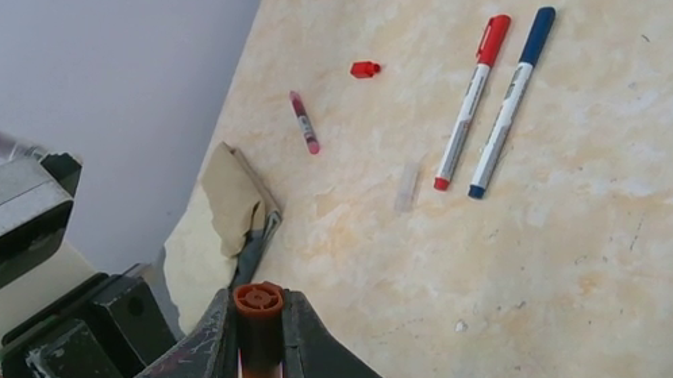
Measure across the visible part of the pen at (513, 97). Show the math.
Real size ≈ 14.1 cm
Endpoints: (475, 197), (549, 7)
Apparent size = √((549 − 475)² + (197 − 7)²) = 204 px
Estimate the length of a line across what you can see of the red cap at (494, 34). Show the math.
Real size ≈ 3.9 cm
Endpoints: (483, 62), (502, 15)
Apparent size = √((502 − 483)² + (62 − 15)²) = 51 px
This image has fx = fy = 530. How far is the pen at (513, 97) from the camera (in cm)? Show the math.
Distance from the camera = focal length × real size / apparent size = 530 × 14.1 / 204 = 36.6 cm
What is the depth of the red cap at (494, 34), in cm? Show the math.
Distance from the camera = focal length × real size / apparent size = 530 × 3.9 / 51 = 40.5 cm
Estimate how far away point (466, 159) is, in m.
0.389
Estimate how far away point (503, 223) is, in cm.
34.8
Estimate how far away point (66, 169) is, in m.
0.190
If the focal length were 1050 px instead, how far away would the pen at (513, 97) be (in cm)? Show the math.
Distance from the camera = focal length × real size / apparent size = 1050 × 14.1 / 204 = 72.6 cm
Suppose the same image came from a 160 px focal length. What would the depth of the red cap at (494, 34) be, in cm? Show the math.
Distance from the camera = focal length × real size / apparent size = 160 × 3.9 / 51 = 12.2 cm
